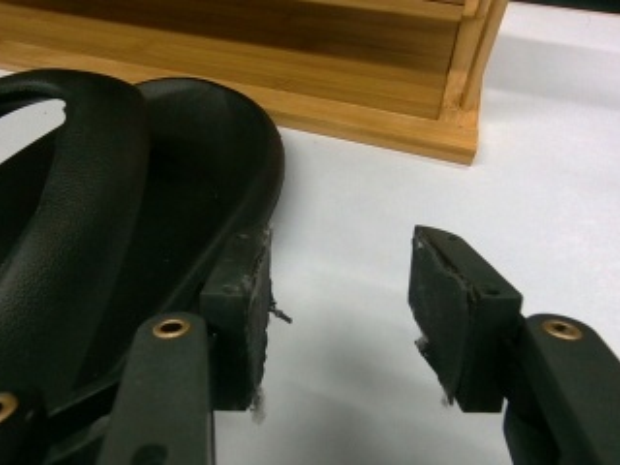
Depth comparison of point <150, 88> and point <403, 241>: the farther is point <150, 88>.
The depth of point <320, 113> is 22.2 centimetres.
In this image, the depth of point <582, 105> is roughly 24.9 centimetres.
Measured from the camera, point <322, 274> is 16.2 centimetres away.
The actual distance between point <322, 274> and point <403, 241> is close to 3.8 centimetres.
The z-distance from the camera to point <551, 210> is 18.8 centimetres.
